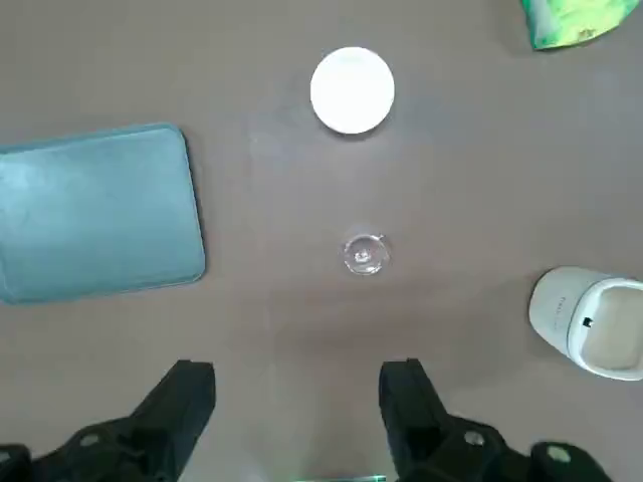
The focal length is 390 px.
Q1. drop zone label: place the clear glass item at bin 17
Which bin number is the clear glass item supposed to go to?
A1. Bin 17

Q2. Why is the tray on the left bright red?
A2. It isn't red, the tray on the left is blue-green.

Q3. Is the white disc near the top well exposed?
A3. No, it's blown out to plain white.

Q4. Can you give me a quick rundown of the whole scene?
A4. It's a top-down view of a greyish-brown surface with two black gripper fingers at the bottom edge. A blue-green tray is on the left, a white round item and a small clear glass item are near the middle, and a white container is on the right. Part of a green package shows in the top right corner.

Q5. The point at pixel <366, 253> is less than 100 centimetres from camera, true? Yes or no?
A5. yes

